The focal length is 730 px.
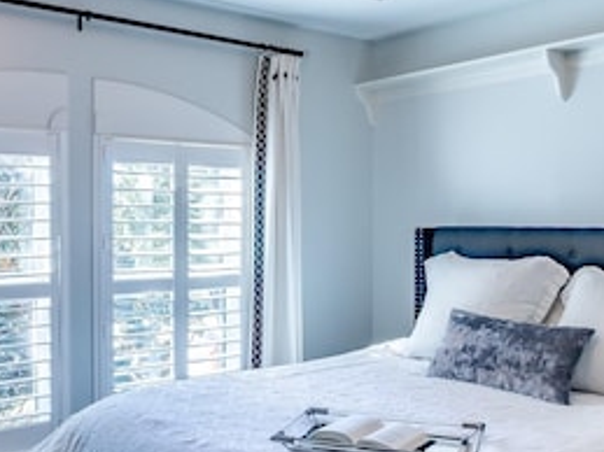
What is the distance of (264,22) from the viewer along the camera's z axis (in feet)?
13.8

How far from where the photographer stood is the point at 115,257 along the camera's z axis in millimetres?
3527

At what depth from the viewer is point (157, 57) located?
3.76m

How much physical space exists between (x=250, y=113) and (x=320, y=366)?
1578 mm

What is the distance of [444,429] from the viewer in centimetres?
230

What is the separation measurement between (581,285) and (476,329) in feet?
1.64

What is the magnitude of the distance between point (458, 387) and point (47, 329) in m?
1.83

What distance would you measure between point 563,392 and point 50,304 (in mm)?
2185

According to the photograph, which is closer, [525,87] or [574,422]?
[574,422]

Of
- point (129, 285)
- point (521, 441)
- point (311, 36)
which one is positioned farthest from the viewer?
point (311, 36)

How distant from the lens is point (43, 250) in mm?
3265

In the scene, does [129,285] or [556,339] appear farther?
[129,285]

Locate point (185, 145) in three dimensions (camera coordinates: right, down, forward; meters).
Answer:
(-0.63, -0.42, 3.83)

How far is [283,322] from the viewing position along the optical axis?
413cm

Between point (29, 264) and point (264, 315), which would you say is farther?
point (264, 315)

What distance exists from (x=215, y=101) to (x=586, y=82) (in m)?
1.84

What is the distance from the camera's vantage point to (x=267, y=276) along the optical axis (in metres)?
4.08

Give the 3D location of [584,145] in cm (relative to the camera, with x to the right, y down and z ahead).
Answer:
(134, -38, 378)

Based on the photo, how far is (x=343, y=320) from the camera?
4618mm

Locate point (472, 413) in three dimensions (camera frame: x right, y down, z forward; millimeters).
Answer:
(565, 642, 2559)

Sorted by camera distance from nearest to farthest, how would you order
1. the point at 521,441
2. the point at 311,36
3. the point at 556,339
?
1. the point at 521,441
2. the point at 556,339
3. the point at 311,36

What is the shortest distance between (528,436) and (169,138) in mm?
2276

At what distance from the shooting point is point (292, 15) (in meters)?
4.11
